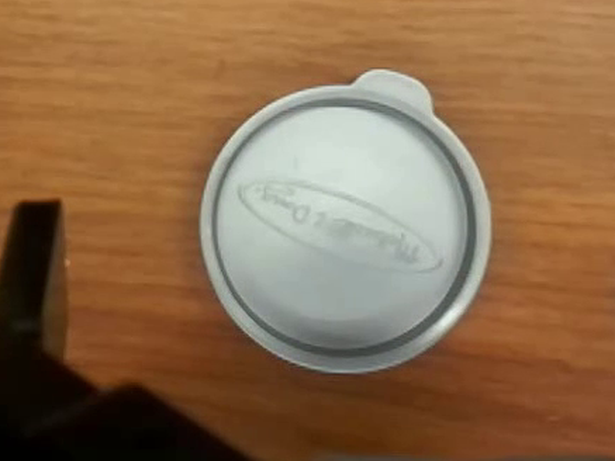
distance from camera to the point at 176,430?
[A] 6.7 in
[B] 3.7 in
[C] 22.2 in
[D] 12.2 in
B
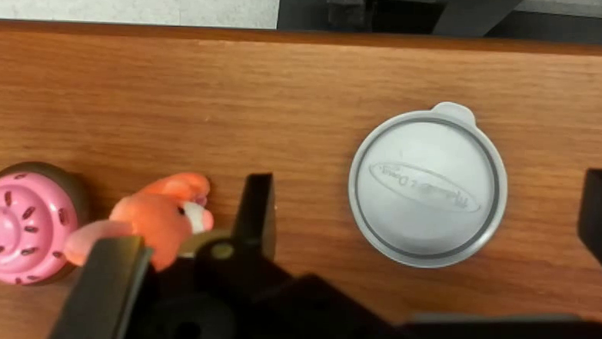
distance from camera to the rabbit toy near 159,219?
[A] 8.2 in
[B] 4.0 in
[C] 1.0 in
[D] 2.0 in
A
